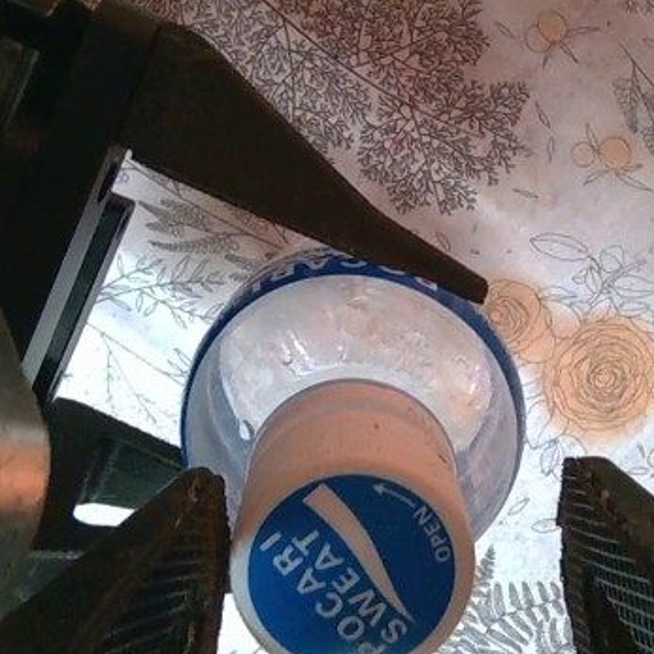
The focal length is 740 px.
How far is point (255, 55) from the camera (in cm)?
23.8
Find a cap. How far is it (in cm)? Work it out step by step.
Position in the image: (353, 539)
Edge pixels: (237, 520), (471, 543)
Size in pixels = √((471 - 237)² + (543 - 520)²) = 235 px
True size ≈ 3.0 cm
Depth = focal length × true size / size in pixels = 740 × 3.0 / 235 = 9.4 cm
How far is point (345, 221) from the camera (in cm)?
12.7
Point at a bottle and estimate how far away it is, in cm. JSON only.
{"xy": [353, 396], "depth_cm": 10.9}
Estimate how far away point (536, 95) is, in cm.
24.5
